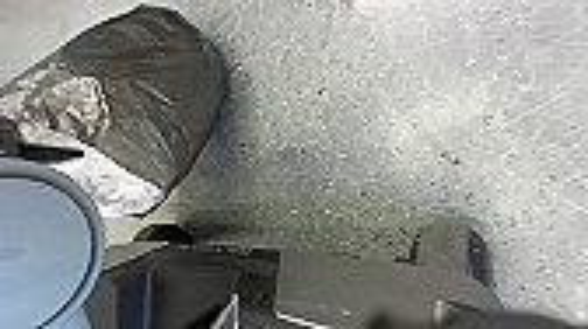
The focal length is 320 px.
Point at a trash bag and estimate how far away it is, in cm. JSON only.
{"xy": [117, 99], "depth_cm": 41.2}
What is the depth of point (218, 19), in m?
0.622
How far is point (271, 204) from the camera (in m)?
0.601
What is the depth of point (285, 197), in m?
0.581
